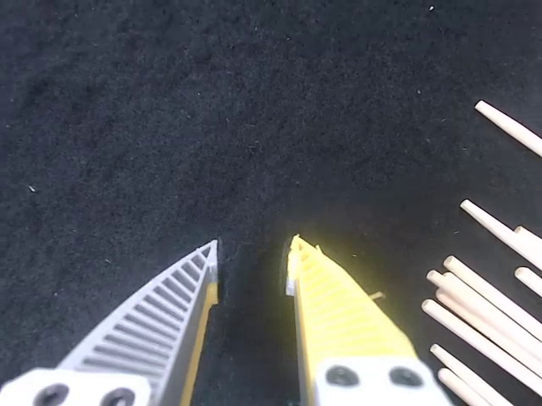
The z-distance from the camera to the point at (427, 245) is 16 cm.
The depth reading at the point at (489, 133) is 17 cm.
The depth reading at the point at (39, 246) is 15 cm.
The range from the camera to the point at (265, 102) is 16 cm.
